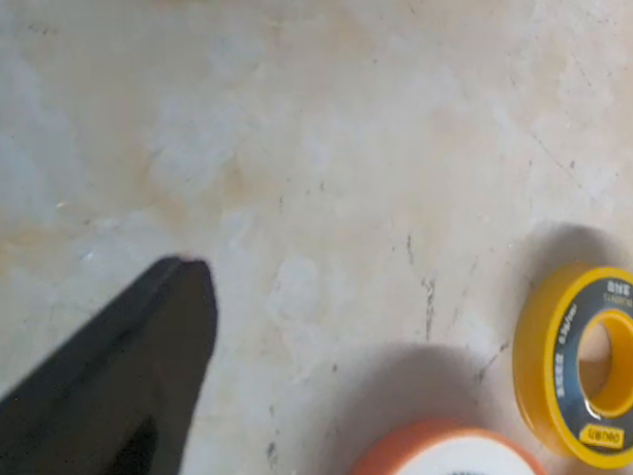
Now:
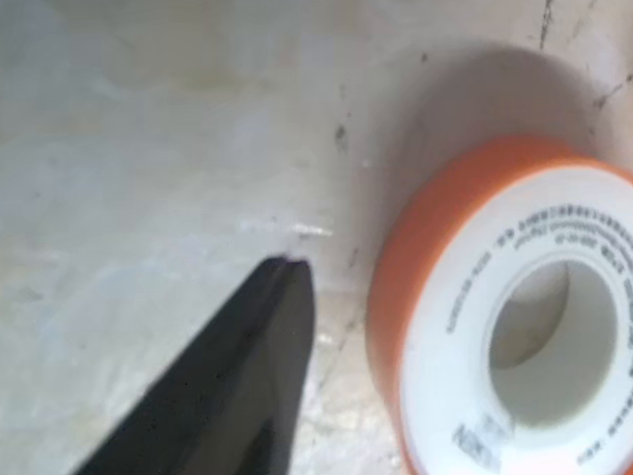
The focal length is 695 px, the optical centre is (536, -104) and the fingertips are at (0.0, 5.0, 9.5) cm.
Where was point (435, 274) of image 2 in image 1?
out of view
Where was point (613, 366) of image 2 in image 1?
out of view
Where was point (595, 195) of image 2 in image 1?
[474, 459]
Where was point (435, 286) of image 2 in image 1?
out of view
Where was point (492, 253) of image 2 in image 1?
out of view
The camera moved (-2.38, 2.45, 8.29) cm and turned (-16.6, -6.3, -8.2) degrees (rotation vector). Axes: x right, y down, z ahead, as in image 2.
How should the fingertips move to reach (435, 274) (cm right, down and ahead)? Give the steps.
In image 1: out of view, so can't triangulate
Estimated depth: about 13.4 cm
Right of the camera: about -1.9 cm
Down from the camera: about 6.8 cm
Offset = (right, down, depth) - fingertips = (-1.9, 6.8, 13.4) - (0.0, 5.0, 9.5) = (-1.9, 1.8, 3.9) cm
Would the fingertips close on that exact spot? no
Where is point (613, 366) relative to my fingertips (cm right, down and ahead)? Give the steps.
In image 1: out of view, so can't triangulate
Estimated depth: about 15.4 cm
Right of the camera: about 1.7 cm
Down from the camera: about 9.8 cm
Offset = (right, down, depth) - fingertips = (1.7, 9.8, 15.4) - (0.0, 5.0, 9.5) = (1.7, 4.8, 5.9) cm
Would the fingertips close on that exact spot? no
